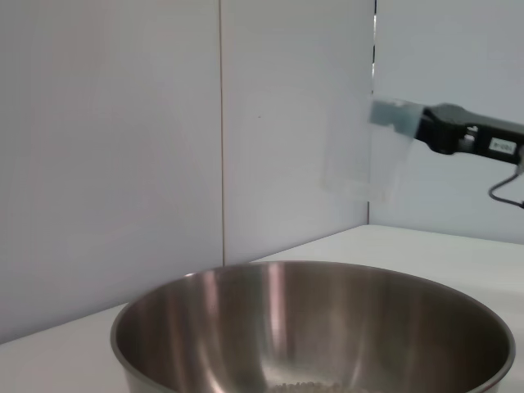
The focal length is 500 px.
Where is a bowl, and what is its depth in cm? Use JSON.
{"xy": [327, 320], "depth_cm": 36.7}
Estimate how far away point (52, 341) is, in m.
0.468
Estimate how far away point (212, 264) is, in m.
0.664
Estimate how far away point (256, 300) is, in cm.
36.8
